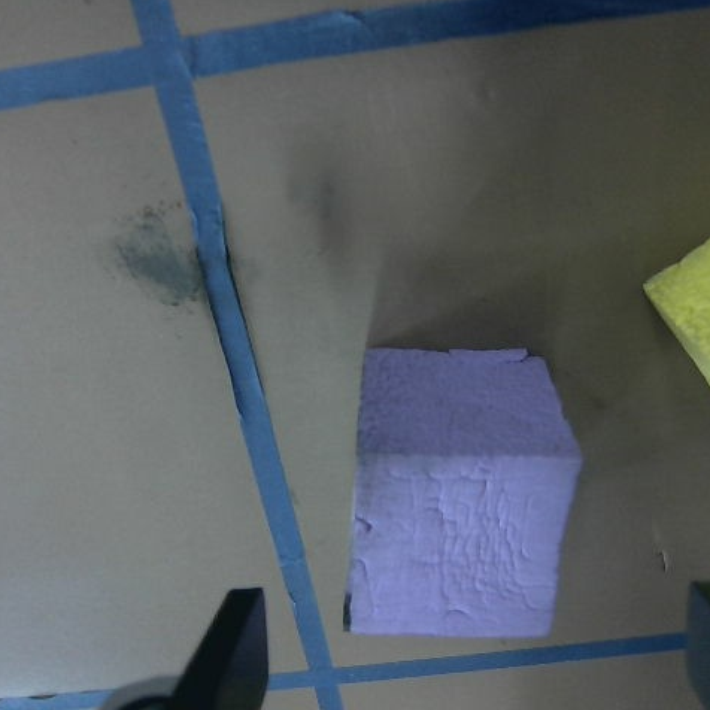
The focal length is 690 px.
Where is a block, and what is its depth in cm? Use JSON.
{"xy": [467, 449], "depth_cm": 16.9}
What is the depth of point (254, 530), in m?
0.249
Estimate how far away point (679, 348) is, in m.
0.221
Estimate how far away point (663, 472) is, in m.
0.242
